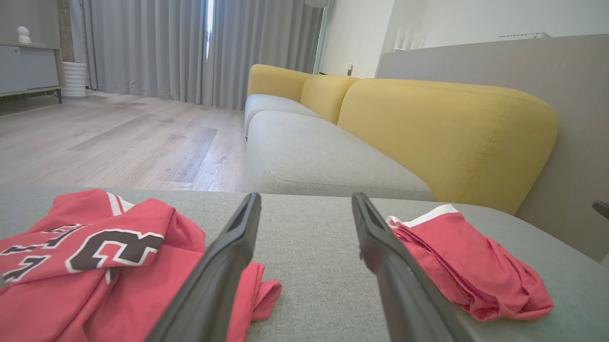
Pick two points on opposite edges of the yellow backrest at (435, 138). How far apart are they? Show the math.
True size ≈ 109.4 cm
Endpoints: (338, 121), (547, 158)
Apparent size = √((547 - 338)² + (158 - 121)²) = 212 px
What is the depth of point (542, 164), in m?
0.71
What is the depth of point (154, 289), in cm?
17.2
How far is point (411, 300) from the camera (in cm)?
6.2
